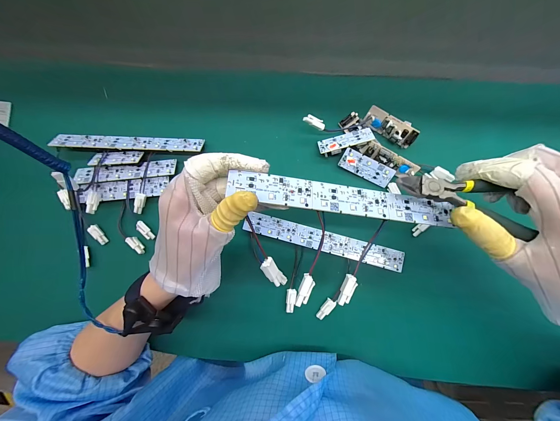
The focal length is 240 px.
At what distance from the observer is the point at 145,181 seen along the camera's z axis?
0.302 m

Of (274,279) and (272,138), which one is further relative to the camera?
(272,138)

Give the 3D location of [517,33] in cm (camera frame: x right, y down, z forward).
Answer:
(31.4, -23.4, 32.1)

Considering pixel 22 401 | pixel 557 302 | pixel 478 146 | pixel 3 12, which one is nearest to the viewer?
pixel 557 302

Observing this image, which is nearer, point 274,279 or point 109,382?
point 274,279

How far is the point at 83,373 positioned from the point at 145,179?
0.212 metres

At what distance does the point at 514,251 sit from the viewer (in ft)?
0.545

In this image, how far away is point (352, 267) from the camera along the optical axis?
287 millimetres

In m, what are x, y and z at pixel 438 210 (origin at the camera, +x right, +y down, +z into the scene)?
(0.134, 0.000, 0.205)

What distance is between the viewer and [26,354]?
24.3 cm

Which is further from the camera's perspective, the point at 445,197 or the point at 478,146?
the point at 478,146

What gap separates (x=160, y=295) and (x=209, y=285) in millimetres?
59

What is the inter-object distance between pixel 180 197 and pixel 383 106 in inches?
10.45

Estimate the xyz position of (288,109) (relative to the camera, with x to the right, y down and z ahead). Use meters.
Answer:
(0.011, -0.132, 0.319)

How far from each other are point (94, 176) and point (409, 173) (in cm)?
39.1

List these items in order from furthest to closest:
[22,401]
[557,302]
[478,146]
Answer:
[478,146] → [22,401] → [557,302]

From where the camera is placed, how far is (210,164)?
17.2 cm

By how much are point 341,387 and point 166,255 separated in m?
0.199

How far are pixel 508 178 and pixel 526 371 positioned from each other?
25.6 cm

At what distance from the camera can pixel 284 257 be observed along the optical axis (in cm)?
29.8

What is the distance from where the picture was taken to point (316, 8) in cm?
32.5

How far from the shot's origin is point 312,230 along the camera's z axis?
0.957 ft

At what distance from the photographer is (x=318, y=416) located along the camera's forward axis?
195mm
